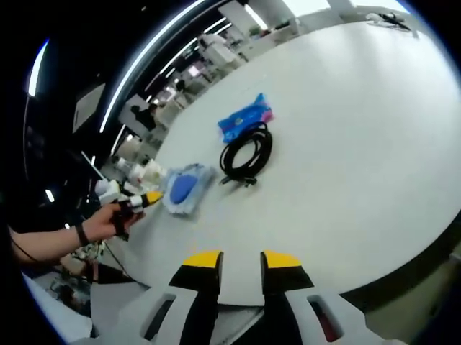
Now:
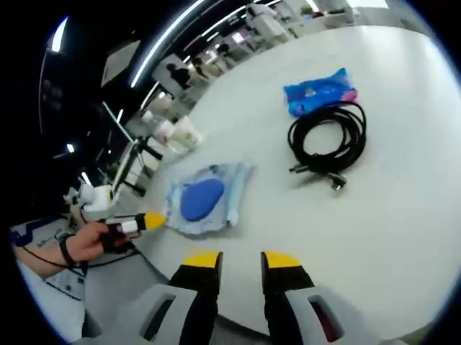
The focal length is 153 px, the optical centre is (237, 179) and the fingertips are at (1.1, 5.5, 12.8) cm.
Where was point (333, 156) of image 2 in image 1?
[247, 165]
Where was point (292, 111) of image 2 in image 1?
[226, 139]
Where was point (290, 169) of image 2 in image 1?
[219, 182]
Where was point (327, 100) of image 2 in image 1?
[247, 124]
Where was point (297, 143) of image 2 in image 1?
[227, 162]
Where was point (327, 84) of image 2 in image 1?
[252, 109]
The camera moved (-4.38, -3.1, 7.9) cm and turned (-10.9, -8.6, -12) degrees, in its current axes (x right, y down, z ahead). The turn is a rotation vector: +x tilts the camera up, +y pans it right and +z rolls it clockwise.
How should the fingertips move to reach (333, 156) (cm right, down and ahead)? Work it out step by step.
Match in image 1: (247, 165)
Lens distortion: too large to triangulate
Estimated depth: about 13.5 cm
Right of the camera: about 10.0 cm
Down from the camera: about -2.4 cm
From the fingertips = (right, down, depth) - fingertips = (10.0, -2.4, 13.5) - (1.1, 5.5, 12.8) = (8.9, -7.9, 0.7) cm
Is that point where the fingertips would close? no
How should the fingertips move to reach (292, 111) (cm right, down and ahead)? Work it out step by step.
Match in image 1: (226, 139)
Lens distortion: too large to triangulate
Estimated depth: about 22.0 cm
Right of the camera: about 8.9 cm
Down from the camera: about -11.1 cm
From the fingertips = (right, down, depth) - fingertips = (8.9, -11.1, 22.0) - (1.1, 5.5, 12.8) = (7.8, -16.6, 9.2) cm
Is that point where the fingertips would close? no
